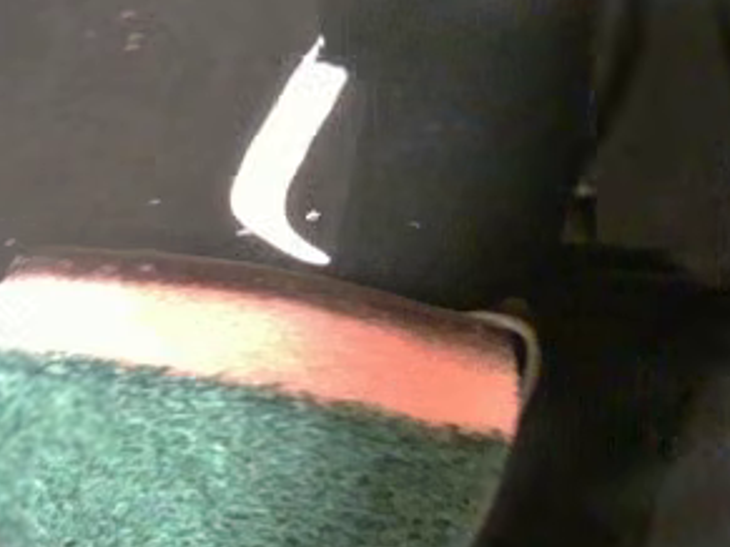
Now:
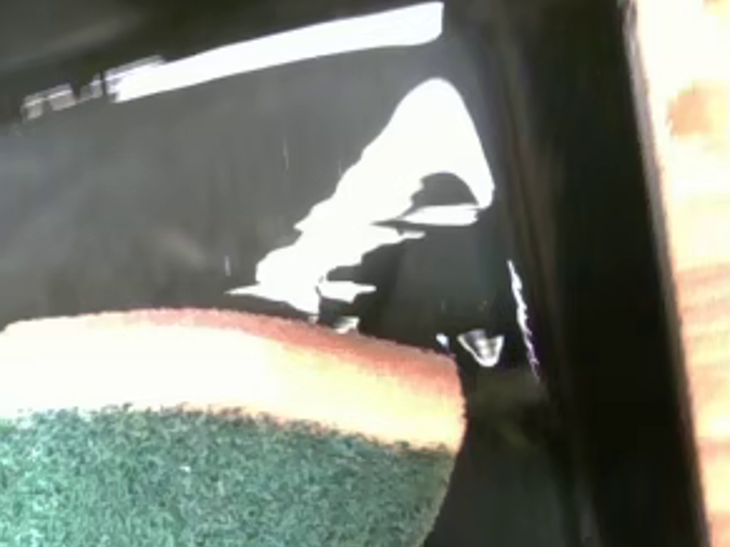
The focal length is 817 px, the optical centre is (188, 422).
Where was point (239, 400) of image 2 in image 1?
moved
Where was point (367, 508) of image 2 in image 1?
moved
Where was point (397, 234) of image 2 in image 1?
out of view
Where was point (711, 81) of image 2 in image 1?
out of view
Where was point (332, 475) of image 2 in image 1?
moved
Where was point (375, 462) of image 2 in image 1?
moved
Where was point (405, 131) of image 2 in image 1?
out of view
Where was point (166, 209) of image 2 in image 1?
out of view
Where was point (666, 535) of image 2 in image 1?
on the gripper
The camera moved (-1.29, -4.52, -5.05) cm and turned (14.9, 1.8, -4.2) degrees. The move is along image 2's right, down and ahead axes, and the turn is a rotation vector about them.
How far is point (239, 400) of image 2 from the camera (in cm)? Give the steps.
Match in image 1: it moved, so can't triangulate
Depth ≈ 8.4 cm
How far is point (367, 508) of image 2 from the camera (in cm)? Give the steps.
Match in image 1: it moved, so can't triangulate
Depth ≈ 8.4 cm
